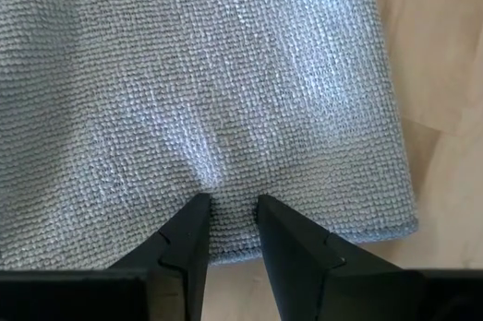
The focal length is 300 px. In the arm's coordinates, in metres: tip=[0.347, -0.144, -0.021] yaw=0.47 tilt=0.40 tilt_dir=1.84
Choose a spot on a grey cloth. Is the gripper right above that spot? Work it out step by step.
Grey cloth: pixel (135, 99)
Spot straight below the gripper: (237, 209)
Error right in the picture ≈ -0.036 m
Error up in the picture ≈ 0.039 m
Picture right, in the arm's axes = (cos(yaw), sin(yaw)) = (cos(0.47), sin(0.47)) = (0.892, 0.453)
Picture up, in the arm's axes = (-sin(yaw), cos(yaw)) = (-0.453, 0.892)
Move = error right · picture right + error up · picture up = -0.036 · (0.892, 0.453) + 0.039 · (-0.453, 0.892) = (-0.050, 0.018) m
New position = tip + move = (0.347, -0.144) + (-0.050, 0.018) = (0.297, -0.126) m
Distance to move = √((-0.050)² + 0.018²) = 0.053 m
Lined up (within 0.02 m)? 0.053 ≥ 0.02, so no
